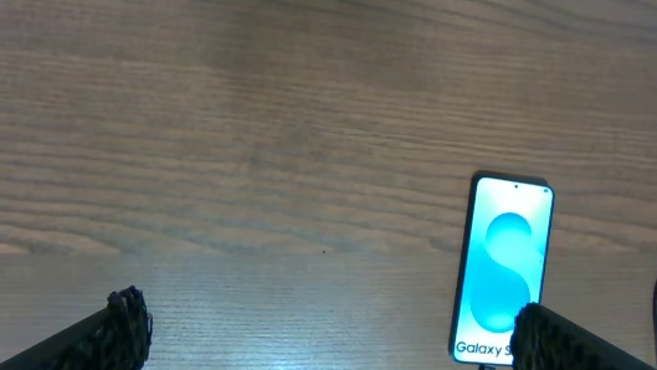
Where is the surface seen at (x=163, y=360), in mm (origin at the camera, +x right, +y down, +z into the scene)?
(-124, 132, 301)

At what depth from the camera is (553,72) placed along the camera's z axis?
36.0cm

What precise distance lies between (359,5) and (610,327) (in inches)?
14.46

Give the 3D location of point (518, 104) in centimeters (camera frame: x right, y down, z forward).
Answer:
(16.7, -7.1, 35.3)

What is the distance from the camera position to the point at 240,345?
1.019ft

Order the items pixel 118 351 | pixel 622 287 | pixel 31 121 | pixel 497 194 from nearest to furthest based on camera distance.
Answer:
1. pixel 118 351
2. pixel 31 121
3. pixel 497 194
4. pixel 622 287

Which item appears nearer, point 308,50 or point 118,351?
point 118,351

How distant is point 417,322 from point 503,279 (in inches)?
3.20

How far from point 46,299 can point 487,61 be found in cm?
39.4

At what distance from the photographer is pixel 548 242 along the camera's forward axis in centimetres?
34.7

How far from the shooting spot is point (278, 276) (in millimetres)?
316

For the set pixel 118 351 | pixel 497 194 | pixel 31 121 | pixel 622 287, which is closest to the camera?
pixel 118 351

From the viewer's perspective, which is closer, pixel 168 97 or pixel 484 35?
pixel 168 97

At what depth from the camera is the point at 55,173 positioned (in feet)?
0.95

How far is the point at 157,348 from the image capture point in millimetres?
300

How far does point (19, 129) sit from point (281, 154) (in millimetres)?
186

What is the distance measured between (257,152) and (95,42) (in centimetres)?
14.1

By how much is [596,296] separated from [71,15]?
494 mm

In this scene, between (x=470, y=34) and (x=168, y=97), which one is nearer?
(x=168, y=97)

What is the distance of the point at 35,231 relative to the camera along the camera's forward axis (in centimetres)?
28.6

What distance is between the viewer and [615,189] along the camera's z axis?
1.216 feet

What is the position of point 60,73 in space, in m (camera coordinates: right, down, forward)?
(-0.193, -0.080, 0.289)

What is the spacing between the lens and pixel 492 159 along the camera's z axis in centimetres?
34.8
